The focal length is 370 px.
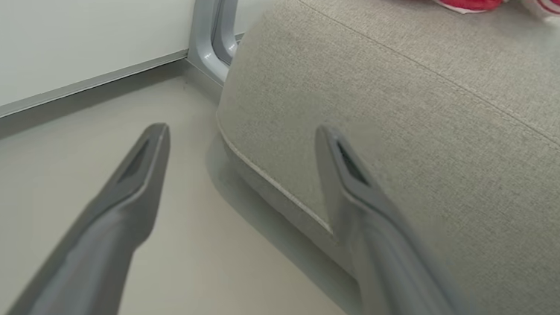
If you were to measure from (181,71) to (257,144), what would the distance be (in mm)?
398

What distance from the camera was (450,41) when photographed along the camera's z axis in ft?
1.188

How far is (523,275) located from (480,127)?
135 mm

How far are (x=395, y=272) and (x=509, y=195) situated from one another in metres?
0.312

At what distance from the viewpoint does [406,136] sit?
354mm

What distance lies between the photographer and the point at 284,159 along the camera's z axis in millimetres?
450

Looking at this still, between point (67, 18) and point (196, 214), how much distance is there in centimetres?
34.3

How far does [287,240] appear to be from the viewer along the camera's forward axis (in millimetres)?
573

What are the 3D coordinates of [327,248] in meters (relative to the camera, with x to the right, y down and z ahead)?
(0.060, 0.115, 0.494)

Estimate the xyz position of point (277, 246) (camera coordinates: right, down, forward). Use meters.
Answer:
(-0.005, 0.130, 0.561)

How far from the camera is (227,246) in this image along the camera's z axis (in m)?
0.533

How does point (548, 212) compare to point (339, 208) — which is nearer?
point (339, 208)

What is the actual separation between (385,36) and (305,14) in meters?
0.088

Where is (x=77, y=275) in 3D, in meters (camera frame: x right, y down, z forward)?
(-0.035, 0.020, 0.060)

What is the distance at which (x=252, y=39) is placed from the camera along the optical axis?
1.409ft

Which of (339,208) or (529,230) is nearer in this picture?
(339,208)

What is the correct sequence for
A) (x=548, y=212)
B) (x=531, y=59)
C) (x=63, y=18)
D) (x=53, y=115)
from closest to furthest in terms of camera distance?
(x=548, y=212) < (x=531, y=59) < (x=63, y=18) < (x=53, y=115)

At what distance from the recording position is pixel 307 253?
568 mm

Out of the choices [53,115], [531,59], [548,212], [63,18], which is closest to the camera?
[548,212]

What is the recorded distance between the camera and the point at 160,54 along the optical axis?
658mm

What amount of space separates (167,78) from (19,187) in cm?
36.7

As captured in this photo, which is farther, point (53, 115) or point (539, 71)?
point (53, 115)

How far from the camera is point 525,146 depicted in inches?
12.75
